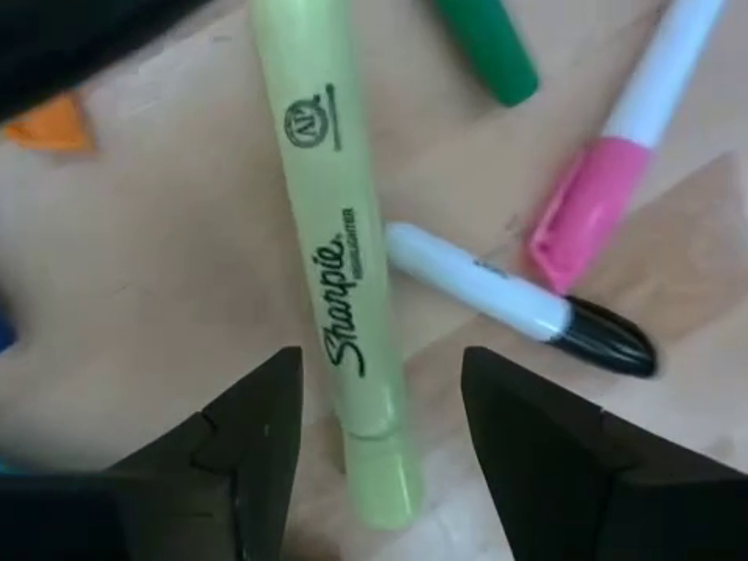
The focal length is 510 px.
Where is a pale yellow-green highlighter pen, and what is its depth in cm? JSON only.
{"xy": [335, 265], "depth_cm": 9.8}
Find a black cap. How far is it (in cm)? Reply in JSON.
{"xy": [610, 338], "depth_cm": 12.9}
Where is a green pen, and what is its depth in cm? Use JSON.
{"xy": [494, 49], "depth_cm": 10.3}
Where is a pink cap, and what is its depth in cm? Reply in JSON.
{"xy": [619, 156], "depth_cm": 11.5}
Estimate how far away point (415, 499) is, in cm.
12.2
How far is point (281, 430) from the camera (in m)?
0.081
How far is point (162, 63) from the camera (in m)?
0.097
